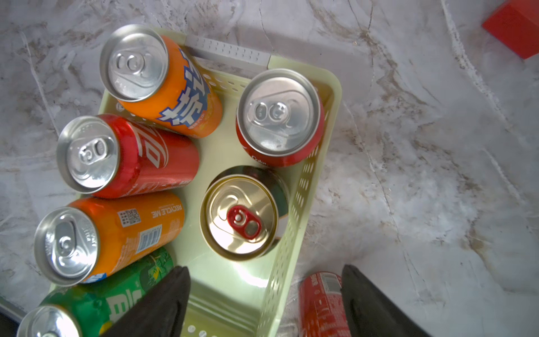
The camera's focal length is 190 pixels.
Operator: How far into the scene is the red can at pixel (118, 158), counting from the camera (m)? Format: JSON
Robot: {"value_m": 0.136}
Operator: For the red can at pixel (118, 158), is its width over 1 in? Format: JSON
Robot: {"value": true}
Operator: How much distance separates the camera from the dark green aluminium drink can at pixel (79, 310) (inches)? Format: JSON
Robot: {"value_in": 5.7}
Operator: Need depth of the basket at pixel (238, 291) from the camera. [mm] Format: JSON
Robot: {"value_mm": 240}
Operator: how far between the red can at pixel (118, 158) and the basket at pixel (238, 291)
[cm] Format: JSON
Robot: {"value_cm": 19.8}
